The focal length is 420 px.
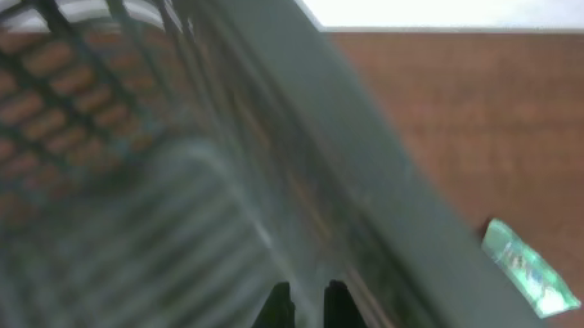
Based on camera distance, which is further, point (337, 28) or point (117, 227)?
point (337, 28)

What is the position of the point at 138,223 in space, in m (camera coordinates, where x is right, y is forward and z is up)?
(-0.127, 0.355, -0.049)

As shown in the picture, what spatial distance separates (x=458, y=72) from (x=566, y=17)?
0.12m

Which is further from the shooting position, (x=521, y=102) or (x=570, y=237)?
(x=521, y=102)

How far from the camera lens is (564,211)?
1.167 feet

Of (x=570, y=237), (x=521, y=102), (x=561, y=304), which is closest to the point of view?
(x=561, y=304)

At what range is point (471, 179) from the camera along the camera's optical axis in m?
0.37

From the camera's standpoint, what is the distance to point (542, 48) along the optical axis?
1.312 feet

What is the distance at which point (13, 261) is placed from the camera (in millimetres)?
350

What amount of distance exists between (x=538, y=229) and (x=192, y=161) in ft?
1.00

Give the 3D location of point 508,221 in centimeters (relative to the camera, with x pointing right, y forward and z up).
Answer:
(18.9, 35.6, -5.1)

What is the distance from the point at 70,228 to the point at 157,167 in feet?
0.28

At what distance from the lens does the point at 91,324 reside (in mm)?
334

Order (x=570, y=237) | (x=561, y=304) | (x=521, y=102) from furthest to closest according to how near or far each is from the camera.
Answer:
(x=521, y=102) > (x=570, y=237) > (x=561, y=304)

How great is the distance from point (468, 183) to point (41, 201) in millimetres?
368

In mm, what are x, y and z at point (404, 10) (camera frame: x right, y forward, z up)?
(108, 389, 147)

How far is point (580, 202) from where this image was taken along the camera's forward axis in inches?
14.04

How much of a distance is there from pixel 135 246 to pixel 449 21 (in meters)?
0.35

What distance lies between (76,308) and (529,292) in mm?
350

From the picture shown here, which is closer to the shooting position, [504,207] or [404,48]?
[504,207]

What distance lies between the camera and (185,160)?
0.37m

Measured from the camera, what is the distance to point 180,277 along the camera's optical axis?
0.34 meters

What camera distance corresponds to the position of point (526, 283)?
31.2 cm
